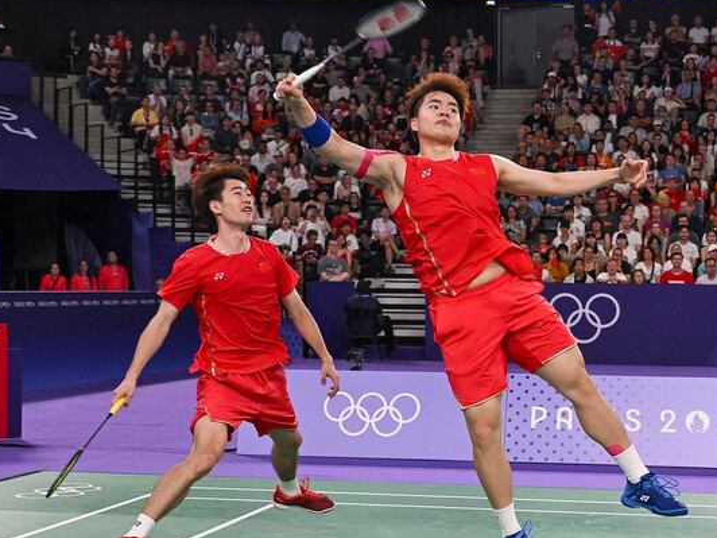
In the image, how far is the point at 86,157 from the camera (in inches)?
899

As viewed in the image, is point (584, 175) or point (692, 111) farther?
point (692, 111)

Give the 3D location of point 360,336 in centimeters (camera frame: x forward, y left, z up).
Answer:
(1958, -3, -101)

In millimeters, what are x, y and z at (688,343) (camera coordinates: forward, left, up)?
(18857, -4762, -1071)

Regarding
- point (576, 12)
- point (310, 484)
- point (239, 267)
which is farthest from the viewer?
point (576, 12)

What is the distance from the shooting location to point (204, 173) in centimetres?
699

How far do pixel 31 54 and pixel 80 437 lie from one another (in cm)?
1774

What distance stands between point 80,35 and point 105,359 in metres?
13.1

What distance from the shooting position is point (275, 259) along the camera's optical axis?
278 inches

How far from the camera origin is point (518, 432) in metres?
10.5

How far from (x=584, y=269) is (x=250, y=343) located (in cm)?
1272

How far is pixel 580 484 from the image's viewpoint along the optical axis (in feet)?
31.3

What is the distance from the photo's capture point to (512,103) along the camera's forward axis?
28068 millimetres

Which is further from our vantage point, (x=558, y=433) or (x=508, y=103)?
(x=508, y=103)

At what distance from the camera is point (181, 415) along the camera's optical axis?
14211 millimetres

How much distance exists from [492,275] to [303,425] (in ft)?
18.1

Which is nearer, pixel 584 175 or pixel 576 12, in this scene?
pixel 584 175

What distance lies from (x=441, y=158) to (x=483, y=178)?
209 mm

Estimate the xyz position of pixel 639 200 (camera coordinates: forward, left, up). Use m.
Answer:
(20.66, -4.45, 1.09)

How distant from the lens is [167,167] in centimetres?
2357

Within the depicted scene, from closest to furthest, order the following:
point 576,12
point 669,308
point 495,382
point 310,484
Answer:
point 495,382 → point 310,484 → point 669,308 → point 576,12

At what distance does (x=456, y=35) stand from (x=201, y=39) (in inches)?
245

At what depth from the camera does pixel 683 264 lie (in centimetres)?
1896
